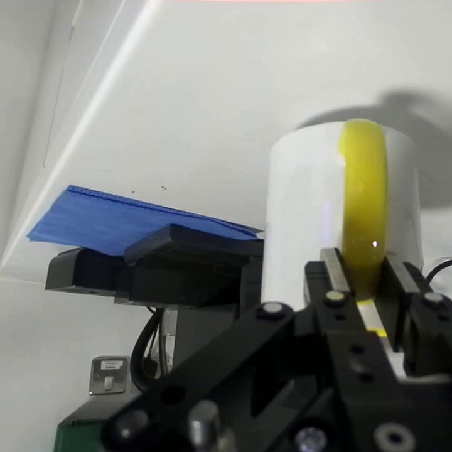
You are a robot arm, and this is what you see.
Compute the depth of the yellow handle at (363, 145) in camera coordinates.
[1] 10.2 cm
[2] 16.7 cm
2
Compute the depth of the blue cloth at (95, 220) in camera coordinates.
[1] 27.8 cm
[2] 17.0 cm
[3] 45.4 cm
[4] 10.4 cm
3
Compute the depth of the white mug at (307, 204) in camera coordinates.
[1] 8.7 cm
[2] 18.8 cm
2
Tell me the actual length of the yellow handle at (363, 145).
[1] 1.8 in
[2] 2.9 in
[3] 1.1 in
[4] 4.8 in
2
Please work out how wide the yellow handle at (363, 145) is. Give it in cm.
1.6 cm.
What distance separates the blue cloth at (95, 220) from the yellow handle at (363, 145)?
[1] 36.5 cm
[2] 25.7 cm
1
